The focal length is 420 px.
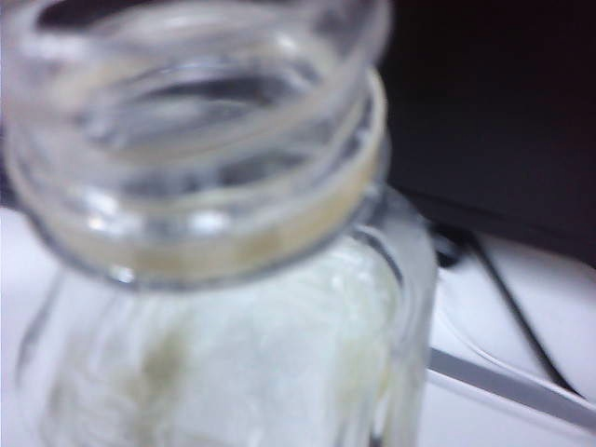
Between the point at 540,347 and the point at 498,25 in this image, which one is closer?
the point at 498,25

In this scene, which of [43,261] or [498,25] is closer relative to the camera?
[498,25]

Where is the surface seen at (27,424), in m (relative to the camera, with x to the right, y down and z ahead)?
(-0.154, 0.112, 0.235)

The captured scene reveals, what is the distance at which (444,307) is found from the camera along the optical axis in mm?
308

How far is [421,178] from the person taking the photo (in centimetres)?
23.9

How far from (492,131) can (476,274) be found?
159mm

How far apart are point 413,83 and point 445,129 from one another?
0.030 meters

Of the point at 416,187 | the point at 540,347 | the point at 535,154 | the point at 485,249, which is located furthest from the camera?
the point at 485,249

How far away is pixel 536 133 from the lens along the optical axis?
0.654 feet

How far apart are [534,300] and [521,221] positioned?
0.378ft

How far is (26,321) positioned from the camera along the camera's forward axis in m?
0.281

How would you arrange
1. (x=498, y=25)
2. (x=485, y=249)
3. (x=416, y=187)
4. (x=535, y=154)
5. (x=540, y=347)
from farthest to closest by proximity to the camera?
(x=485, y=249), (x=540, y=347), (x=416, y=187), (x=535, y=154), (x=498, y=25)

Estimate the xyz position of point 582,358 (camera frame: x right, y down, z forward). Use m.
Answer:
(0.188, 0.092, 0.286)

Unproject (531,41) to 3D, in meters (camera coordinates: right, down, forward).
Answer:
(0.094, -0.075, 0.175)

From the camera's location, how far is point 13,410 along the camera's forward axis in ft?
0.790

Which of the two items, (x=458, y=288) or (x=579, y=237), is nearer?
(x=579, y=237)

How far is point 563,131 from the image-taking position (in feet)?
0.637

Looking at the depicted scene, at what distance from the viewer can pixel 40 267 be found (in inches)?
12.34

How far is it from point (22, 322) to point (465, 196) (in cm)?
29.1

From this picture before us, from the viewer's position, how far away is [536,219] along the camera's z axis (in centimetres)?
23.0

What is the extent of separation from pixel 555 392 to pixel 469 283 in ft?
0.299

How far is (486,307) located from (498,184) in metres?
0.124

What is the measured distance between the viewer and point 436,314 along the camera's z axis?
0.303m
